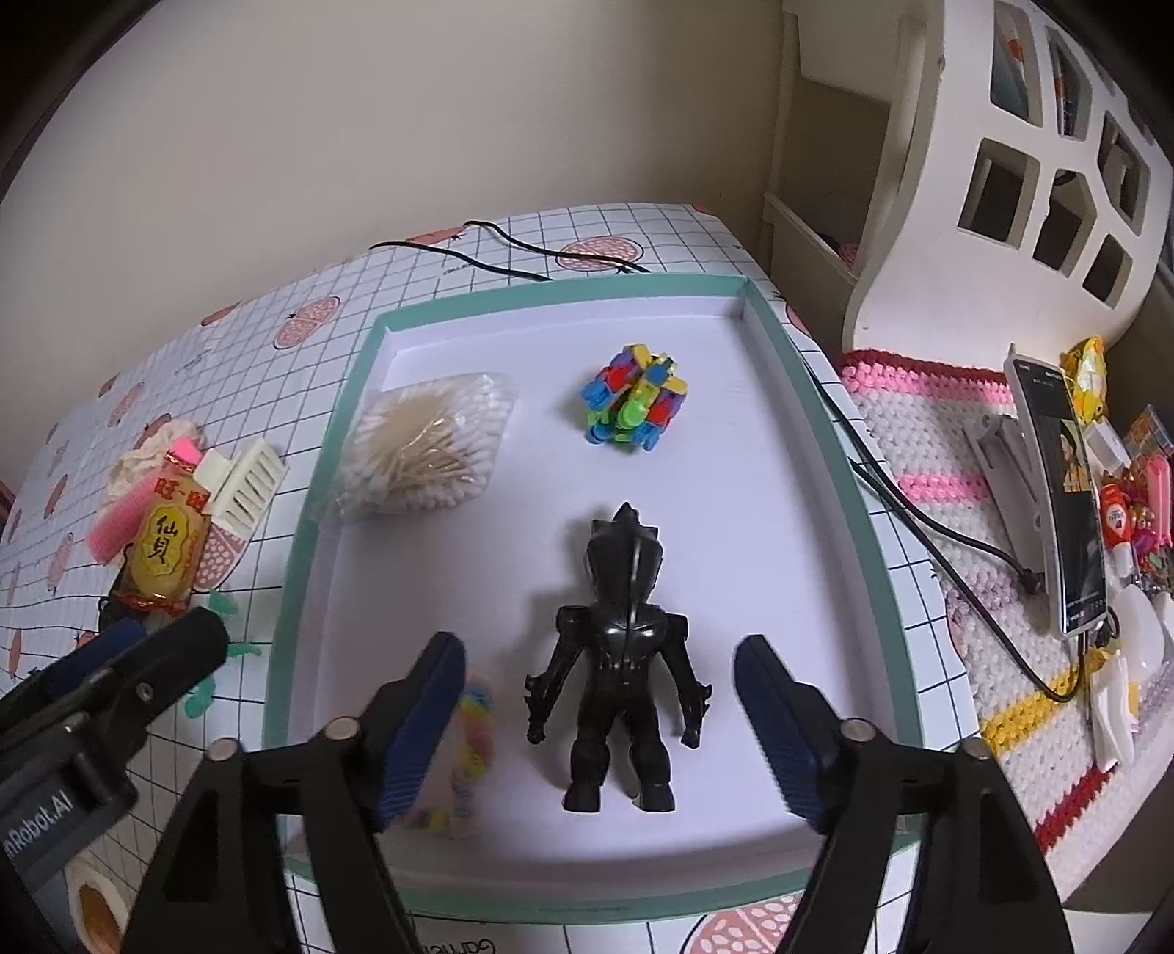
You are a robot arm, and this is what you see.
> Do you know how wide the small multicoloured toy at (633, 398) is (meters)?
0.036
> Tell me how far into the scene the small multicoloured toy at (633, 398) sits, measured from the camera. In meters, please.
0.179
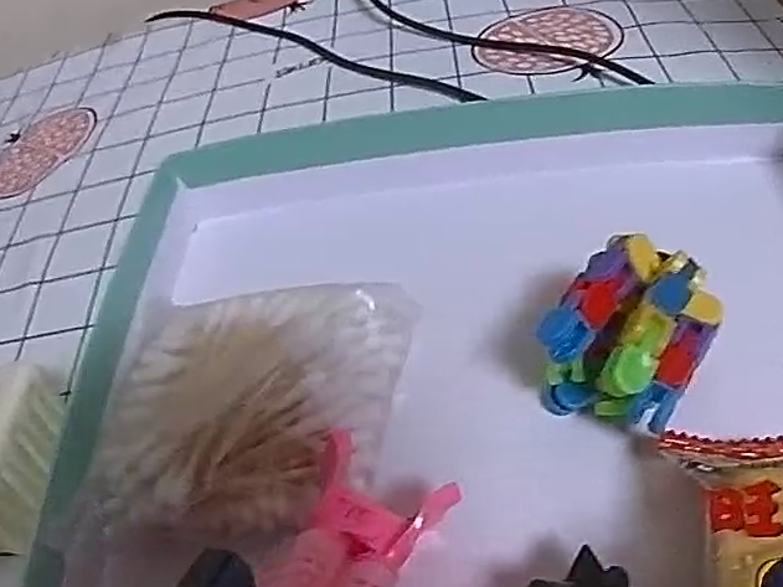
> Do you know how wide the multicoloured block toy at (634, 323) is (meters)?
0.036
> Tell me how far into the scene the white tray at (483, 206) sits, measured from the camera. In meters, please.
0.251
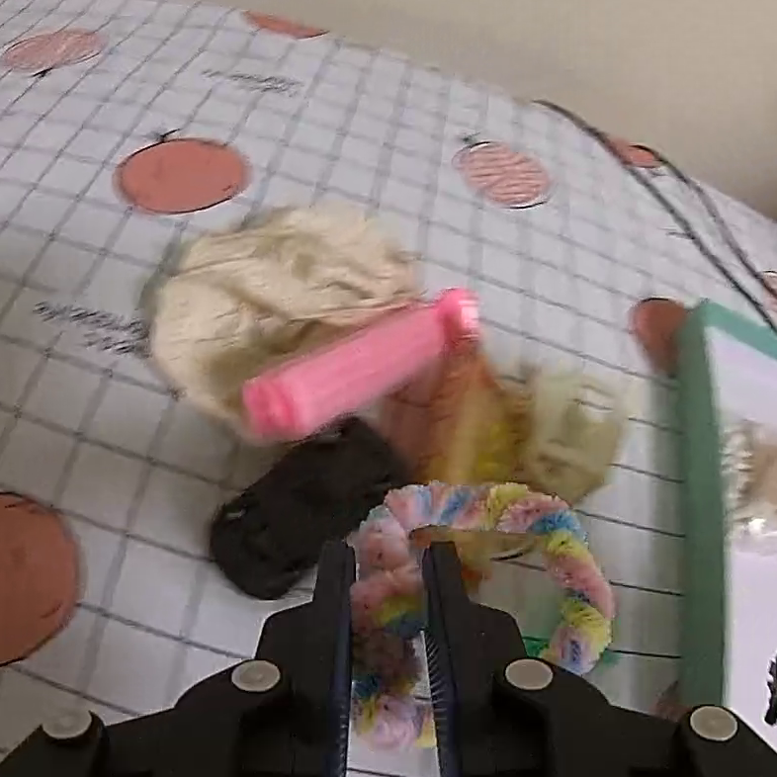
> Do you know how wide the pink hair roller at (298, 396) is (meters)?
0.023
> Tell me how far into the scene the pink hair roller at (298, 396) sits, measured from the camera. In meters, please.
0.179
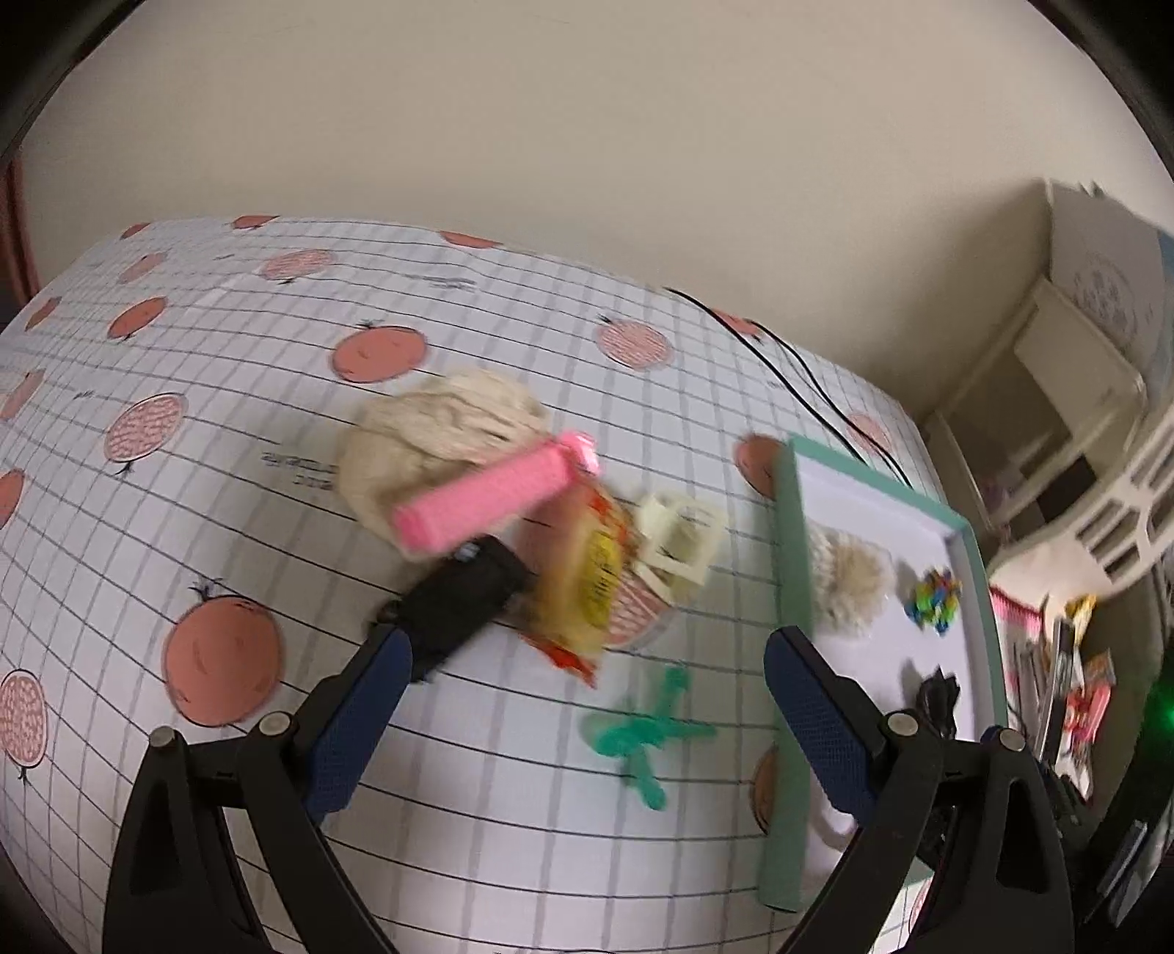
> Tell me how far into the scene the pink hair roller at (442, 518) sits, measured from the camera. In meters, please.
0.162
